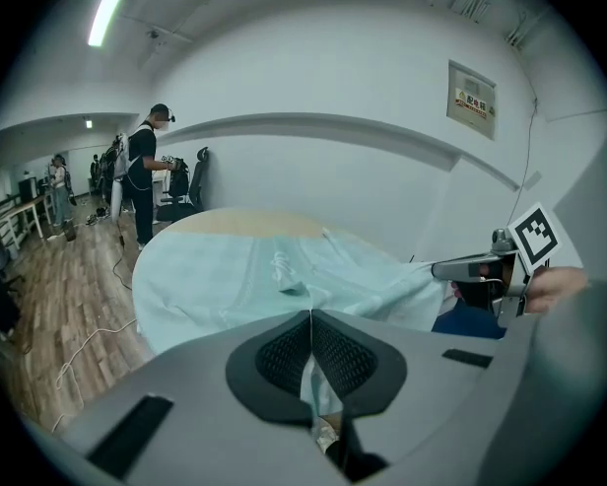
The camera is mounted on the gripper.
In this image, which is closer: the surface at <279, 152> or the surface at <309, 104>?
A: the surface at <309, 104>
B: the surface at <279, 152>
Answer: A: the surface at <309, 104>
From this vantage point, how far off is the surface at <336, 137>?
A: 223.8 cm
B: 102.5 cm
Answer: B: 102.5 cm
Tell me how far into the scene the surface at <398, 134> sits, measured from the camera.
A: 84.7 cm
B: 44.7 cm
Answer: A: 84.7 cm
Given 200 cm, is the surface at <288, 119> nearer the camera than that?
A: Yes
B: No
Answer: A: Yes
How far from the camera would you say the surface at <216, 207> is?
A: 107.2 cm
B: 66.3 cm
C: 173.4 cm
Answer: C: 173.4 cm
